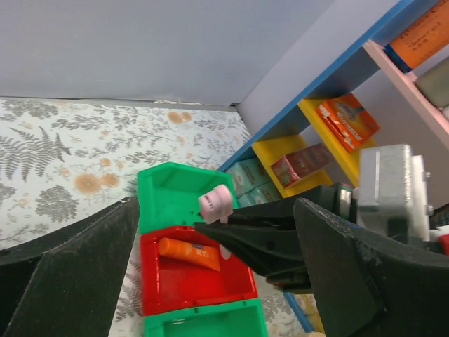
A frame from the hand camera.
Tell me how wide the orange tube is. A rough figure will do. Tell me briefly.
Close to 3 centimeters.
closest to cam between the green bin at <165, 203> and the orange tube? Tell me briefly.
Going with the orange tube.
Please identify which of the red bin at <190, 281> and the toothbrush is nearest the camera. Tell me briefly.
Pretty sure it's the toothbrush.
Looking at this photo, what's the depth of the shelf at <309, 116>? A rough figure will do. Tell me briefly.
Looks like 48 centimeters.
